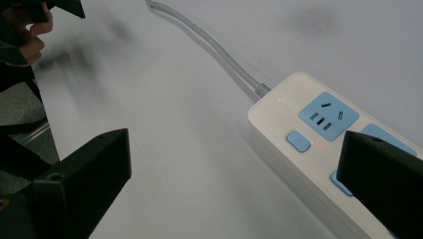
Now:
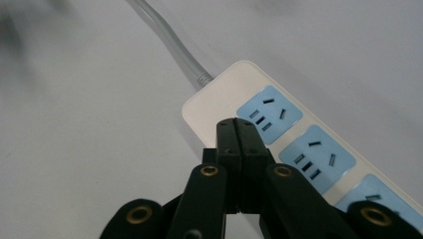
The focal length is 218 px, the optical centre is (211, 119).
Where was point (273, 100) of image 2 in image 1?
[330, 104]
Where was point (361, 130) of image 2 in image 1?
[413, 130]
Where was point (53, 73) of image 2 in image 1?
[120, 89]
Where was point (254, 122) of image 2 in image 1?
[315, 123]
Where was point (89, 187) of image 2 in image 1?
[161, 185]
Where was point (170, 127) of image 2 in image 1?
[231, 132]
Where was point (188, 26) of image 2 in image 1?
[238, 46]
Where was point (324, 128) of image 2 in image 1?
[381, 126]
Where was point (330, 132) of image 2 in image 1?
[387, 130]
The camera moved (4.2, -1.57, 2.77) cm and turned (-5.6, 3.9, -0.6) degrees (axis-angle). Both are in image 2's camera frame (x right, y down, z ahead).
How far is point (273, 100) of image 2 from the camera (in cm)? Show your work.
Same point in image 1: (330, 104)
Lens distortion: small
Corrected for the turn = (330, 104) rotated by (5.6, -3.9, 0.6) degrees = (313, 84)
Shift in x = 313 - 273 = 40 px
Pixels from centre = 313 - 211 = 102 px
Depth = (focal length * move right - pixels from centre * move ahead) / shift = (218 * 4.2 - 102 * 2.77) / 40 = (915.6 - 282.54) / 40 = 633.06 / 40 = 15.8 cm
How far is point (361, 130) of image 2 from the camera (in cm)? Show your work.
Same point in image 1: (413, 130)
Lens distortion: small
Corrected for the turn = (413, 130) rotated by (5.6, -3.9, 0.6) degrees = (387, 111)
Shift in x = 387 - 361 = 26 px
Pixels from centre = 387 - 211 = 176 px
Depth = (focal length * move right - pixels from centre * move ahead) / shift = (218 * 4.2 - 176 * 2.77) / 26 = (915.6 - 487.52) / 26 = 428.08 / 26 = 16.5 cm
